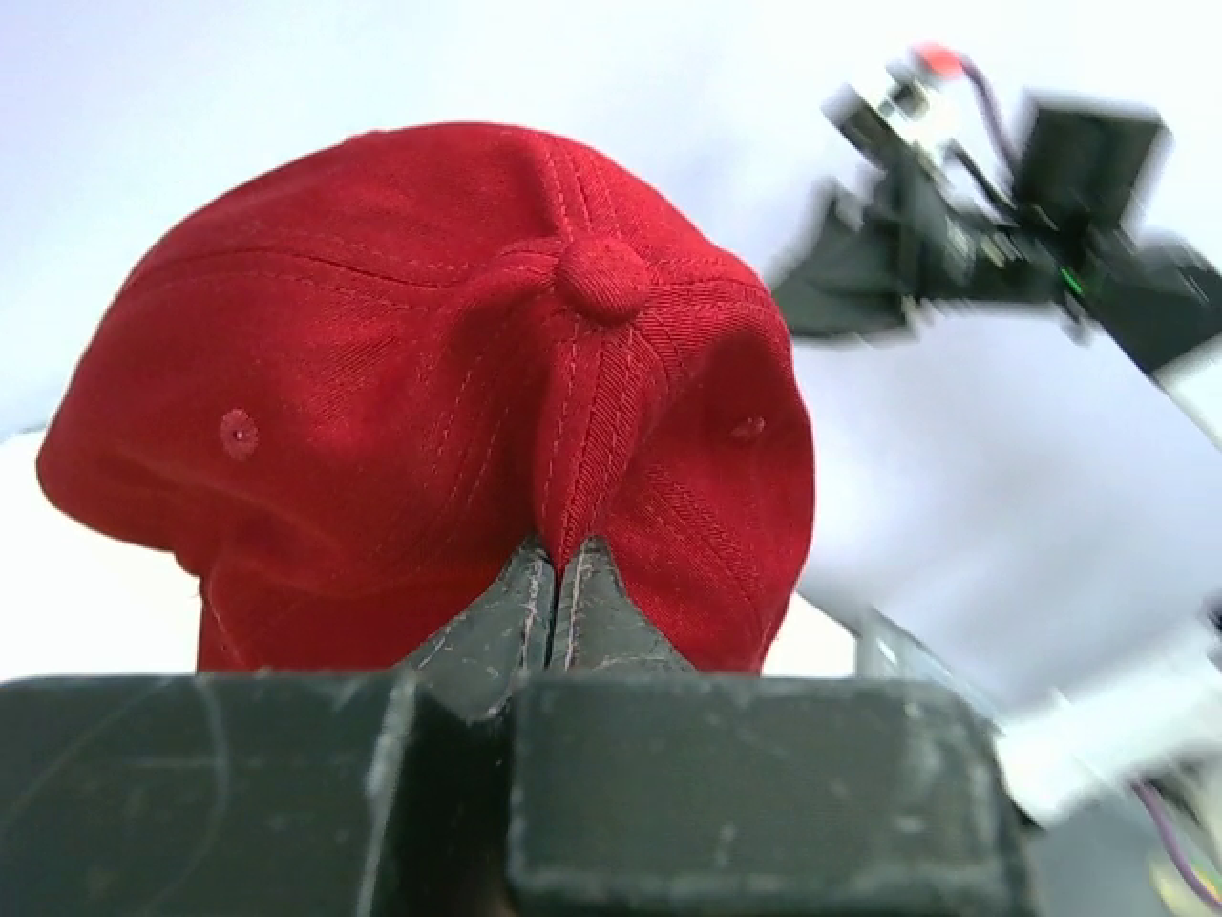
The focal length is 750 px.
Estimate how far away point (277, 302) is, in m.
0.137
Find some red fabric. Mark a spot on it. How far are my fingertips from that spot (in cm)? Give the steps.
Where the fingertips would meet: at (569, 550), depth ~ 14.9 cm
Red fabric: at (443, 342), depth ~ 12.7 cm
Forward = object depth - fingertip depth = 12.7 - 14.9 = -2.2 cm
Right of the fingertips ~ -2.1 cm
Down from the fingertips ~ -3.8 cm
Total distance = sqrt(forward**2 + right**2 + down**2) = sqrt((-2.2)**2 + (-2.1)**2 + (-3.8)**2) = 4.9 cm
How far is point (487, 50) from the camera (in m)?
0.624
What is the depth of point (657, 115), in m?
0.698
